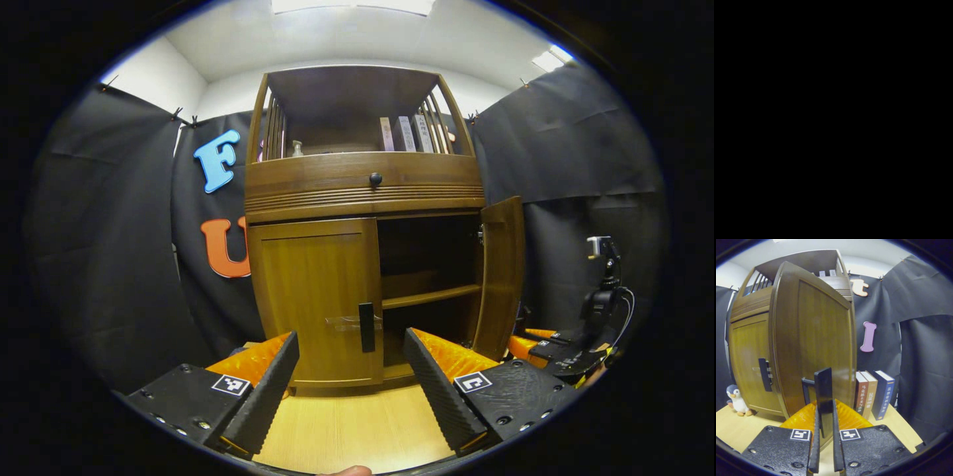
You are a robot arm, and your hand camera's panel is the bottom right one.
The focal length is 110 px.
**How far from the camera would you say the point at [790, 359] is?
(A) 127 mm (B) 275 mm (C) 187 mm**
(A)

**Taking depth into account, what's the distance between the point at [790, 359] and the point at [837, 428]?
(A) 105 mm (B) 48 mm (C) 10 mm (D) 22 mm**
(A)

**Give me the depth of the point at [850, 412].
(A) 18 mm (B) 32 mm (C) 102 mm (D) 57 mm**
(C)

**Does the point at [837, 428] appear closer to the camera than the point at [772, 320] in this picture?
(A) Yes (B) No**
(A)

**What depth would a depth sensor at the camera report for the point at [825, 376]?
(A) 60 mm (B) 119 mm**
(B)

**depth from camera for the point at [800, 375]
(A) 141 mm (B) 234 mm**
(A)

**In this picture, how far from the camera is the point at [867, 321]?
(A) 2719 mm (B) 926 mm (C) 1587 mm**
(B)

